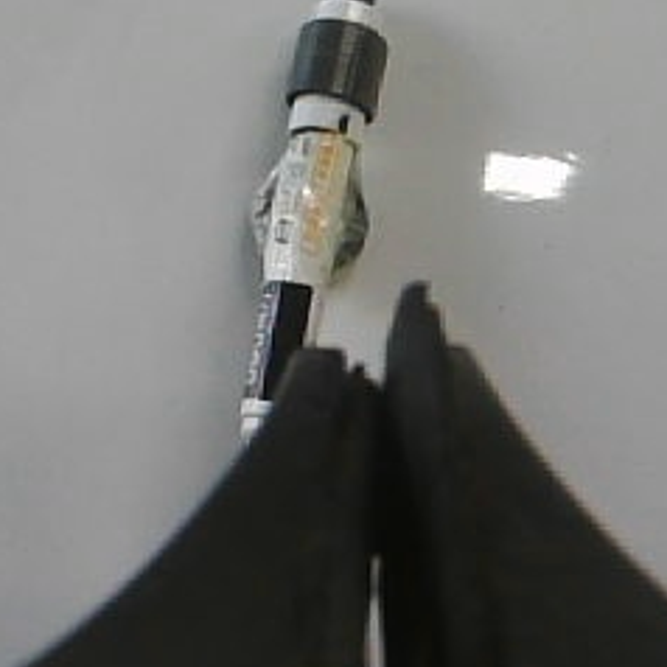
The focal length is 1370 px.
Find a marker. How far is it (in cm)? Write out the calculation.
Location: (309, 214)
Edges: (256, 206), (365, 218)
Apparent size = √((365 - 256)² + (218 - 206)²) = 110 px
Physical size ≈ 2.9 cm
Depth = focal length · physical size / apparent size = 1370 · 2.9 / 110 = 36.1 cm
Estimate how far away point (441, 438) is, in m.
0.102
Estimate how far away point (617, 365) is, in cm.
35.4
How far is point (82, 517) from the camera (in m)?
0.351
